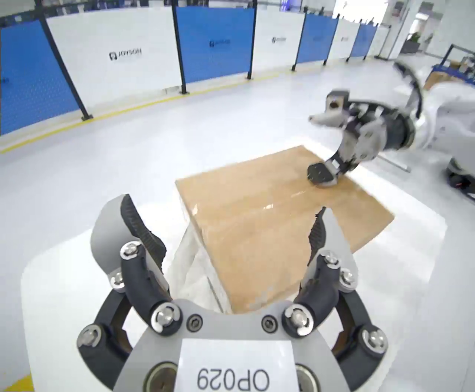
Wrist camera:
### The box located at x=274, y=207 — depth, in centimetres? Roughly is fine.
Maybe 29cm.

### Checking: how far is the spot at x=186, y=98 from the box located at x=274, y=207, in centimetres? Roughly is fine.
That's roughly 291cm.

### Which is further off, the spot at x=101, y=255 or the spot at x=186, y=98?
The spot at x=186, y=98, it's more distant.

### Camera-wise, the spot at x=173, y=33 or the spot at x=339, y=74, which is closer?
The spot at x=173, y=33, I think.

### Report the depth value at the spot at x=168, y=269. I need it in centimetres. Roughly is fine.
38cm, roughly.

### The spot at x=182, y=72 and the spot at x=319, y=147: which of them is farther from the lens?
The spot at x=182, y=72 is further.

